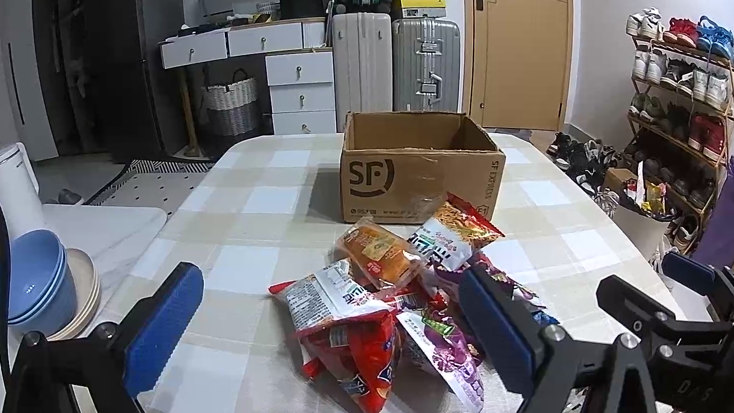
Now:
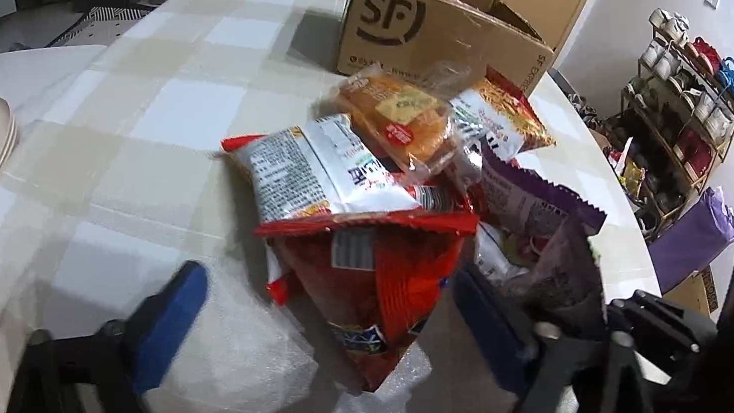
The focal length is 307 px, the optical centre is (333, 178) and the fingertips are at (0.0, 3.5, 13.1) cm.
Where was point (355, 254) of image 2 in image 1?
[340, 337]
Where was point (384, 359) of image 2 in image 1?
[372, 399]
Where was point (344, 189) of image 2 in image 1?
[341, 307]
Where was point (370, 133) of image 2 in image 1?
[360, 269]
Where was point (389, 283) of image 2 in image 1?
[357, 349]
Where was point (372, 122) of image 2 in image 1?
[360, 262]
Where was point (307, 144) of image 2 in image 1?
[318, 284]
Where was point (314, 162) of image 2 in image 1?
[323, 294]
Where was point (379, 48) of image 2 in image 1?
[369, 199]
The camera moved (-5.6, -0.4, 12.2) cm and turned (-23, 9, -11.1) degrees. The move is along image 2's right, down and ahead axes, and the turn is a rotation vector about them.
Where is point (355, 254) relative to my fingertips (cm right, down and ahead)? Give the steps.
In image 1: (340, 337)
Lens distortion: noticeable, but triangulation still works here
With the camera's turn undone = (340, 337) rotated by (23, -9, 11.1) degrees = (276, 197)
Shift in x = 276 - 355 = -79 px
Pixels from centre = 276 - 333 = -57 px
Depth = (focal length * move right - pixels from centre * move ahead) / shift = (307 * (-5.6) - (-57) * 12.2) / (-79) = (-1719.2 - (-695.4)) / (-79) = -1023.8 / (-79) = 13.0 cm
Right of the camera = (x - centre x) * depth / focal length = (355 - 333) * 13.0 / 307 = 0.9 cm
Down from the camera = (y - centre y) * depth / focal length = (254 - 178) * 13.0 / 307 = 3.2 cm
Offset = (right, down, depth) - fingertips = (0.9, 3.2, 13.0) - (0.0, 3.5, 13.1) = (0.9, -0.3, -0.1) cm
If I closed now, would that point be between the fingertips? yes
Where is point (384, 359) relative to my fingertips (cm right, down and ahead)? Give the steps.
In image 1: (372, 399)
Lens distortion: too large to triangulate
Depth by eye ≈ 12.5 cm
Right of the camera ≈ 2.4 cm
Down from the camera ≈ 8.6 cm
Offset = (right, down, depth) - fingertips = (2.4, 8.6, 12.5) - (0.0, 3.5, 13.1) = (2.4, 5.1, -0.6) cm
If I closed now, would that point be between the fingertips? no
